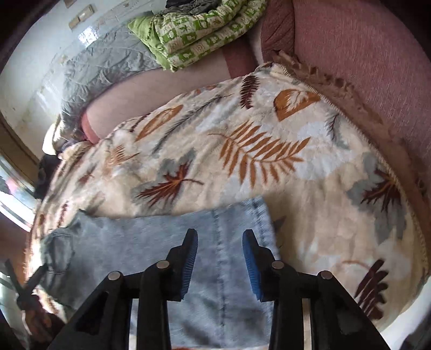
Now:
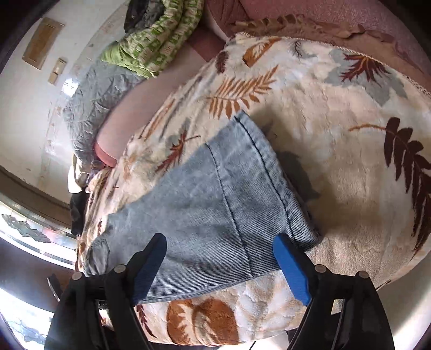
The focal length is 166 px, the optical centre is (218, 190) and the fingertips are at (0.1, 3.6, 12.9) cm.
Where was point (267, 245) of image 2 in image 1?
[241, 330]
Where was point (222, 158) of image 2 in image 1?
[227, 238]
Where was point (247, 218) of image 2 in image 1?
[234, 306]
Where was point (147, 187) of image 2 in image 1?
[128, 207]
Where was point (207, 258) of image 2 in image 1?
[190, 322]
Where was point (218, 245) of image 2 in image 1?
[202, 316]
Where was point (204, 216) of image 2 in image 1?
[196, 290]
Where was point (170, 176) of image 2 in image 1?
[161, 221]
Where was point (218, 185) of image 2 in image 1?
[215, 264]
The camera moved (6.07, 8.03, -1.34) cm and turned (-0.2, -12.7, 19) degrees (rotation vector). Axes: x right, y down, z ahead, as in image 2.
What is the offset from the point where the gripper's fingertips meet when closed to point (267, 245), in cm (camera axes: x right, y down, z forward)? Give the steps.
In image 1: (241, 330)
Lens distortion: too large to triangulate
Depth ≈ 11.5 cm
Right of the camera ≈ 3.7 cm
Down from the camera ≈ 4.2 cm
From the fingertips = (right, down, depth) − fingertips = (3.7, 4.2, 11.5) − (0.1, 3.6, 12.9) = (3.6, 0.6, -1.4) cm
Between the fingers? maybe
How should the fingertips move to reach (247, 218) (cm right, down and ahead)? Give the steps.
In image 1: (234, 306)
Lens distortion: too large to triangulate
Depth ≈ 13.3 cm
Right of the camera ≈ 2.4 cm
Down from the camera ≈ 2.4 cm
From the fingertips = (right, down, depth) − fingertips = (2.4, 2.4, 13.3) − (0.1, 3.6, 12.9) = (2.3, -1.2, 0.4) cm
Between the fingers? maybe
